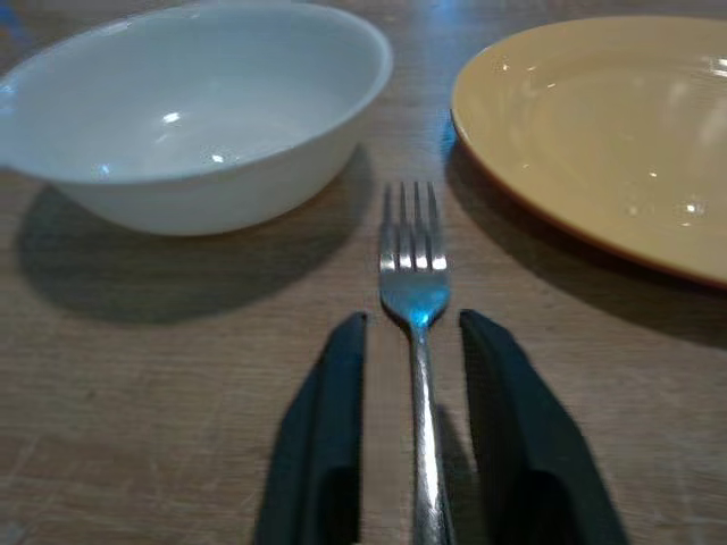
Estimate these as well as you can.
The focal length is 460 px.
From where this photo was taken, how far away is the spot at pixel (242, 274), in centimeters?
About 16.3 centimeters
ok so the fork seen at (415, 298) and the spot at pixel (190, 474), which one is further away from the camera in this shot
The fork seen at (415, 298)
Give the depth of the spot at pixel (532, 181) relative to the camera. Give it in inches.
About 6.2 inches
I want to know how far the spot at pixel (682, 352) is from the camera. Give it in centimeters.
About 13.1 centimeters
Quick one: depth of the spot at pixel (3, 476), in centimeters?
About 12.1 centimeters
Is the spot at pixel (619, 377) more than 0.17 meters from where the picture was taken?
No
